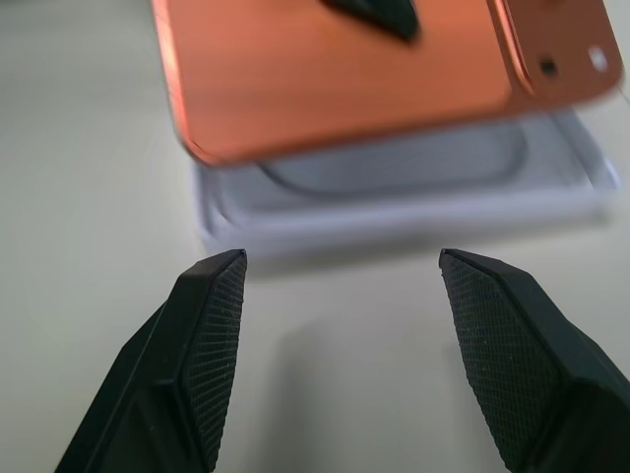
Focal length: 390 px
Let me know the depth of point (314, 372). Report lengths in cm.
~12.4 cm
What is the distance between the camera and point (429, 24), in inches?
~5.3 in
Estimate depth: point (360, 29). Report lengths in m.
~0.132 m
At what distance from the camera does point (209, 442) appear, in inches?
~2.7 in
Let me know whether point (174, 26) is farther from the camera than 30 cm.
no
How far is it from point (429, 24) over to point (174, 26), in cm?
~8.6 cm
